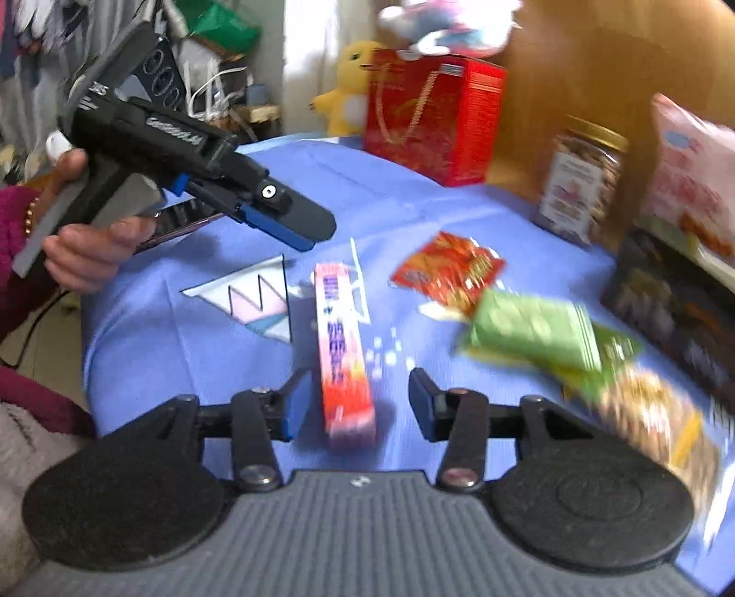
Input: From the camera, how far is the spot at pixel [462, 257] (centimeters)?
Output: 27.9
Input: The spot at pixel [338, 8] nearer to the lens than the spot at pixel [512, 296]? Reply YES or NO.
Output: NO
Input: Estimate the distance that separates the spot at pixel [397, 259] and the spot at pixel [462, 257]. In centimeters, please.
Output: 5.6
Input: I want the one farther from the camera, the spot at pixel [579, 390] or the spot at pixel [397, 259].
Output: spot at pixel [397, 259]
Input: Roughly how far is the spot at pixel [363, 372] from the spot at pixel [338, 8] in the actual scene (centimeters)?
Output: 91.1
Input: How far do you reckon the spot at pixel [74, 234] is from the spot at pixel [512, 296] (centimeters)?
Output: 28.8
Input: Range to the spot at pixel [363, 372] (centimeters)?
Output: 16.4
